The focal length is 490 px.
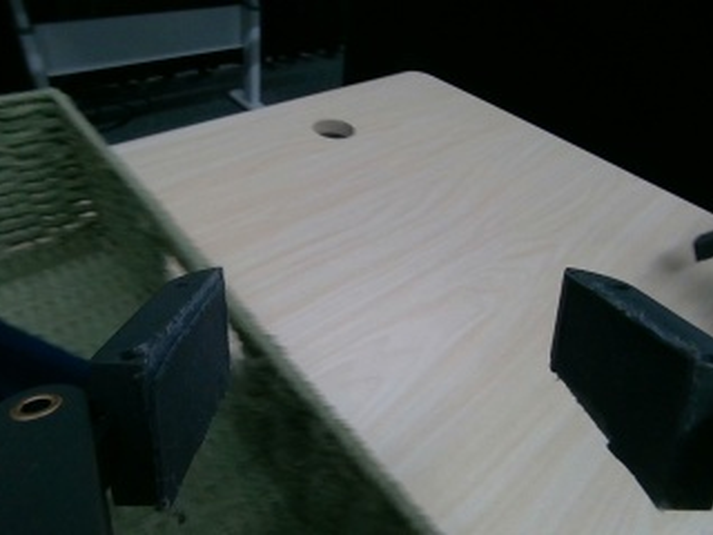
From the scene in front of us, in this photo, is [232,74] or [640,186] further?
[232,74]

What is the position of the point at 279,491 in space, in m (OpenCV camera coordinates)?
(-0.041, 0.118, 0.254)

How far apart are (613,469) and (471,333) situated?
124mm

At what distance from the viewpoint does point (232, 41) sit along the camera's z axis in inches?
72.89

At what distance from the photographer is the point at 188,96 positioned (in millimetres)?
2042

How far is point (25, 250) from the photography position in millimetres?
356

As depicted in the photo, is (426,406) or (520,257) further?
(520,257)

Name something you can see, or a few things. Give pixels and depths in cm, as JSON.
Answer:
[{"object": "table", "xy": [413, 255], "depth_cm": 42.3}]

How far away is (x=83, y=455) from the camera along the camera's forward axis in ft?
0.181

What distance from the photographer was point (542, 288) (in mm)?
413

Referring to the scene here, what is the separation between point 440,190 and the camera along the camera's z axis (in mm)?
504

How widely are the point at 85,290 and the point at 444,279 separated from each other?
27.3cm

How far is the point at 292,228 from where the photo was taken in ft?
1.406

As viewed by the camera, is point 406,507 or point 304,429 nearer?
point 406,507

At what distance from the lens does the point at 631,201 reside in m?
0.539

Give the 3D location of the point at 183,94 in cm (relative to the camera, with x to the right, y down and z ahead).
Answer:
(-73.6, -73.6, 204.7)

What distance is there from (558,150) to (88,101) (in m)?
1.916

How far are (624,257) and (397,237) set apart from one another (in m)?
0.221
